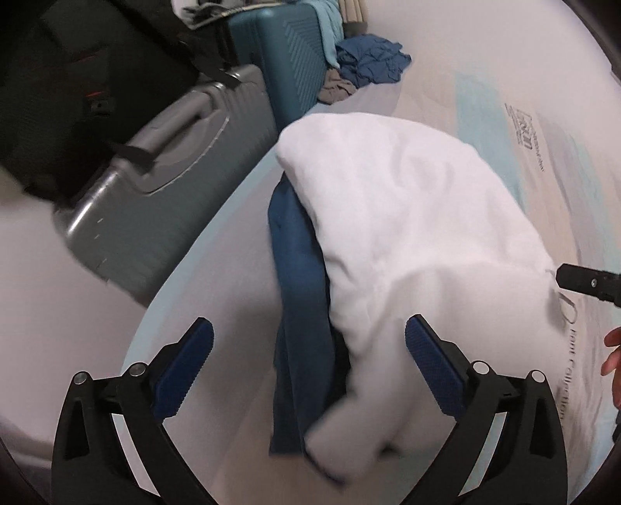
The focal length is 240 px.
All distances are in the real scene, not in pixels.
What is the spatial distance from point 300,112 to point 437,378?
1.915ft

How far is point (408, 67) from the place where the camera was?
0.517 meters

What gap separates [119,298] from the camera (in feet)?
1.491

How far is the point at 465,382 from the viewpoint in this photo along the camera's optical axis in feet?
0.191

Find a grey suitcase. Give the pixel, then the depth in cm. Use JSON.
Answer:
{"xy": [155, 187], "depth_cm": 26.2}

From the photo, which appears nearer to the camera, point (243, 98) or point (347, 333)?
point (347, 333)

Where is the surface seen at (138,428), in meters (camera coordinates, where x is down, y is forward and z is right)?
(0.043, 0.036, -0.042)

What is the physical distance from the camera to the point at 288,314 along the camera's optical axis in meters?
0.151

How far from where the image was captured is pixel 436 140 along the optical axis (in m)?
0.190

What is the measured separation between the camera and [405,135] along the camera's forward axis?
0.630 ft

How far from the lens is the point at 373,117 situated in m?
0.205

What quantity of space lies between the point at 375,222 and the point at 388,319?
63mm

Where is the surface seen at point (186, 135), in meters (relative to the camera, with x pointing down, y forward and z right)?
(-0.162, 0.275, -0.164)

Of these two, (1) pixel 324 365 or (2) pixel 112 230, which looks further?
(2) pixel 112 230

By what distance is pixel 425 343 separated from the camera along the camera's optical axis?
88 millimetres

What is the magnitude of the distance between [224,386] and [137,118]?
333mm

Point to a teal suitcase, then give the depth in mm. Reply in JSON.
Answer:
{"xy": [287, 66], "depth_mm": 399}

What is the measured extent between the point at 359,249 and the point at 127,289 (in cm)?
31.7

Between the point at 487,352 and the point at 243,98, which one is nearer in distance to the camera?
the point at 487,352
